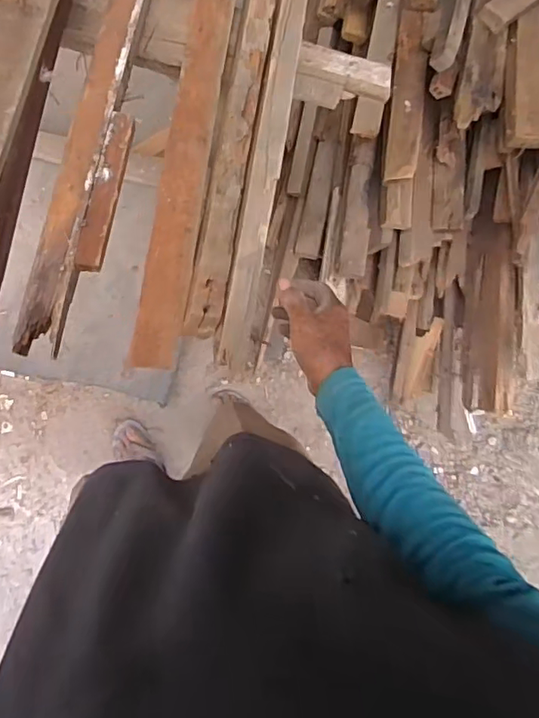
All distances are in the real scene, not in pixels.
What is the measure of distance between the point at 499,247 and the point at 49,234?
1015 millimetres

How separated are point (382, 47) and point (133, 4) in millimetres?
724

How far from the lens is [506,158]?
3.775ft

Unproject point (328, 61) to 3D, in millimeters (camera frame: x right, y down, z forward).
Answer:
(87, -438, 724)

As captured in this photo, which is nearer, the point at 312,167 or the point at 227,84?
the point at 227,84

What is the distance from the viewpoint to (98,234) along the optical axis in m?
0.582

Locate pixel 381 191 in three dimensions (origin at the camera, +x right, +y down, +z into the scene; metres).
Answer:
(0.242, -0.378, 1.161)

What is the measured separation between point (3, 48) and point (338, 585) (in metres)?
0.598

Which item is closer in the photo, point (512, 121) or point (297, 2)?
point (297, 2)

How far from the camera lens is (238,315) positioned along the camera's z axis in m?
0.614

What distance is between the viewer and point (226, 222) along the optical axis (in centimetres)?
62.2

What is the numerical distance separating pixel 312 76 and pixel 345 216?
1.620 feet

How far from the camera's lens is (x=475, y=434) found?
1.610m

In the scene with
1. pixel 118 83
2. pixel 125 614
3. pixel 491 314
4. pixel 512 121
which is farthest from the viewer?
pixel 491 314

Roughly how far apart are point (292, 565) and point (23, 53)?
56.3 cm

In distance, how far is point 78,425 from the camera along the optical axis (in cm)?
140.4

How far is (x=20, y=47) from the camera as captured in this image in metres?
0.510

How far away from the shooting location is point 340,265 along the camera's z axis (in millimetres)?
1199

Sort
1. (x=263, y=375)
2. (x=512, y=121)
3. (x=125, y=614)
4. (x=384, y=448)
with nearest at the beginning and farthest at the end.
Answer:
(x=125, y=614) → (x=384, y=448) → (x=512, y=121) → (x=263, y=375)

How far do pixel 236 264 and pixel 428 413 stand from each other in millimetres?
1145

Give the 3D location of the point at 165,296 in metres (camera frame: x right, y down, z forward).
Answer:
(-0.129, -0.081, 0.634)

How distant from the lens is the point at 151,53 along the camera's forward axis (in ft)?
2.239

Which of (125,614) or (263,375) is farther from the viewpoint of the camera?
(263,375)
